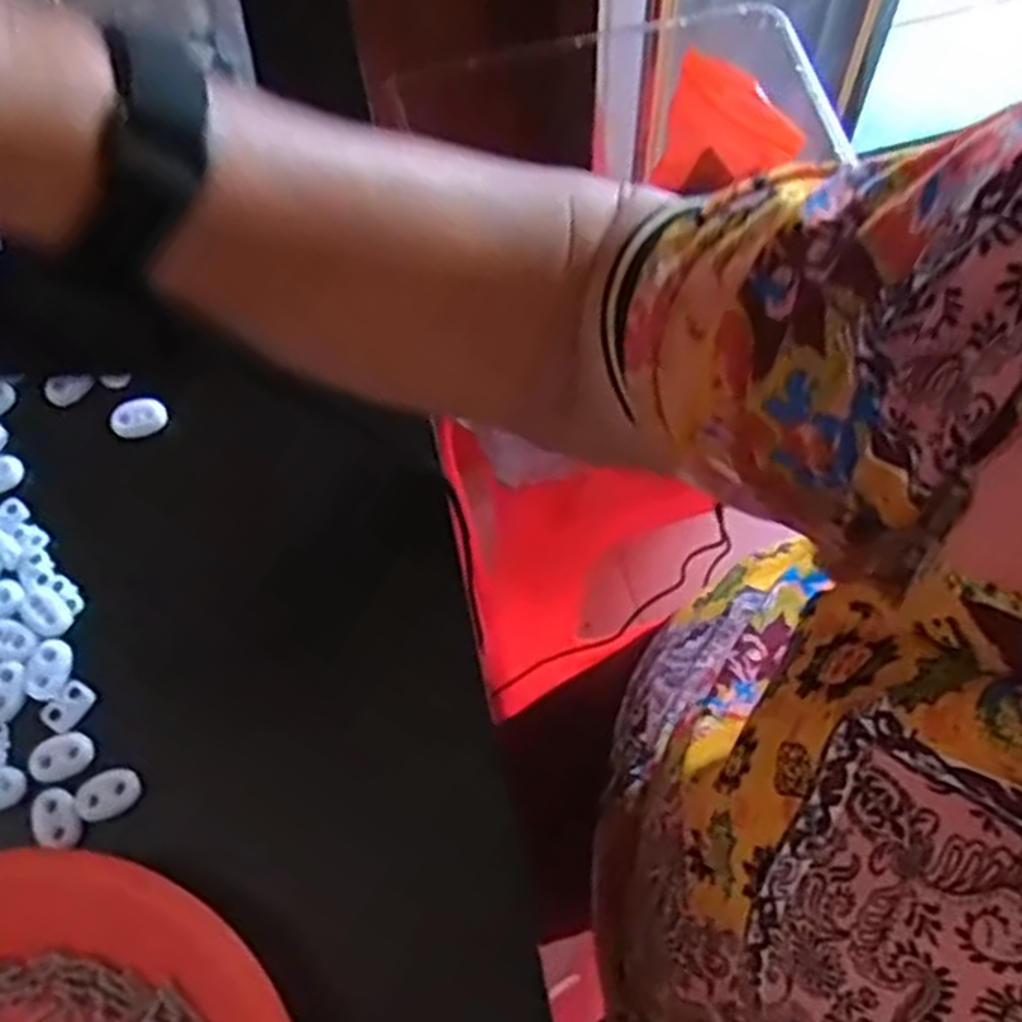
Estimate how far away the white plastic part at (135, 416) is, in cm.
41.4
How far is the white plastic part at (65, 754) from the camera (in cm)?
35.7
